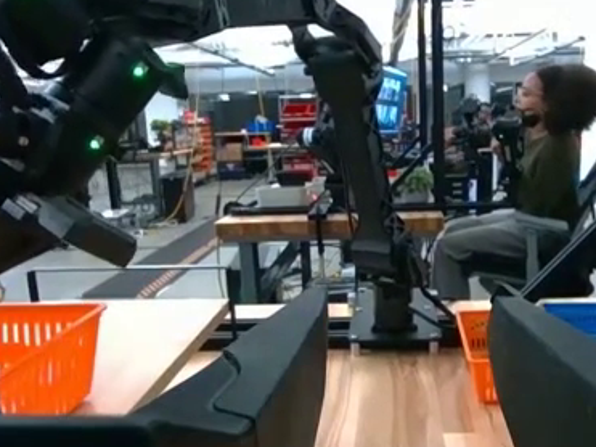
Tell me how far it is between point (476,233) and point (555,356).
a: 98 centimetres
b: 192 centimetres
c: 50 centimetres
d: 379 centimetres
=> b
Distance between point (561,168) and point (36,335) please
a: 176 centimetres
b: 264 centimetres
=> a
Which object lies further away from the lens, point (476,233) or point (36,335)?
a: point (476,233)
b: point (36,335)
=> a
